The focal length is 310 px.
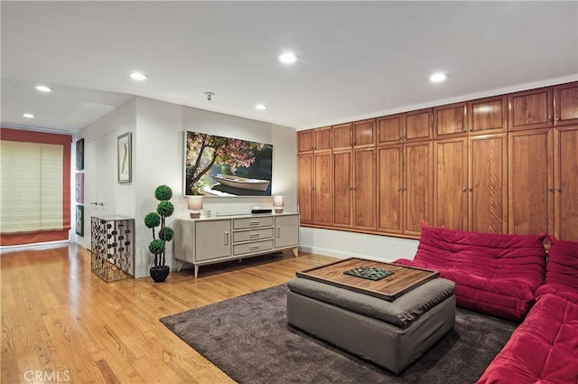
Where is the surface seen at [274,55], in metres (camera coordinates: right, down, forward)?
(-0.14, -1.28, 2.87)

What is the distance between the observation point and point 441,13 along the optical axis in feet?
7.14

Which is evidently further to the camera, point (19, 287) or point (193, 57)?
point (19, 287)

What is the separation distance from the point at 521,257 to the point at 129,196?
4835 millimetres

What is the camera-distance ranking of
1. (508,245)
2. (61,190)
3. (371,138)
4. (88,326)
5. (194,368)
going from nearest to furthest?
(194,368)
(88,326)
(508,245)
(371,138)
(61,190)

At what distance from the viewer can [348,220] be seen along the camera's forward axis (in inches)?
212

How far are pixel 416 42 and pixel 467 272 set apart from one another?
2.33 meters

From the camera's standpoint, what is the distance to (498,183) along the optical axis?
12.8 ft

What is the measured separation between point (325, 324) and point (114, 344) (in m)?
1.62

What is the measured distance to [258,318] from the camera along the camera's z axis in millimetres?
2820

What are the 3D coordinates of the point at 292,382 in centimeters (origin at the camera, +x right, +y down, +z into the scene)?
(2, 116, 187)

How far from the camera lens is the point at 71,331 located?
8.40 ft

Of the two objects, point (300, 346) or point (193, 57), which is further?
point (193, 57)

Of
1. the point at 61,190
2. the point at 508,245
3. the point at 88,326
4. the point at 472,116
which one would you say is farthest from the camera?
the point at 61,190

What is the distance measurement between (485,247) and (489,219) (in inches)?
25.5

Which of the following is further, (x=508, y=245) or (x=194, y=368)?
(x=508, y=245)

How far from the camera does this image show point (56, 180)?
639cm

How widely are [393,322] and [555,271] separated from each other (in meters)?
2.18

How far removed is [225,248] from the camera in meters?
4.43

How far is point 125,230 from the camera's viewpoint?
4.11m

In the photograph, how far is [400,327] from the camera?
196cm

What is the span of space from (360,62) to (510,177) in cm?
246

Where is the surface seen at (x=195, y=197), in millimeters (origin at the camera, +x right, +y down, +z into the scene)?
(-1345, 78, 4406)
